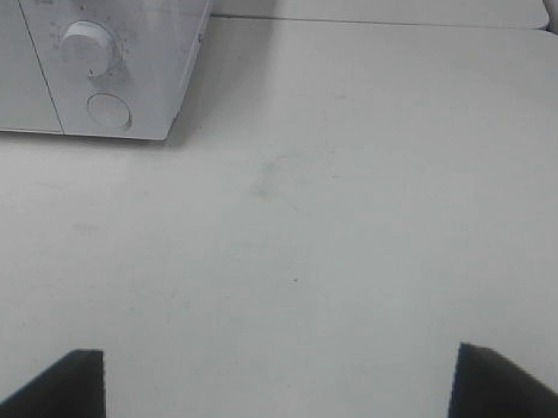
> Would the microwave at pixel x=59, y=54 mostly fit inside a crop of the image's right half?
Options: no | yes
no
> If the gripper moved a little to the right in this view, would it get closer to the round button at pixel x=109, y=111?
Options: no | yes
no
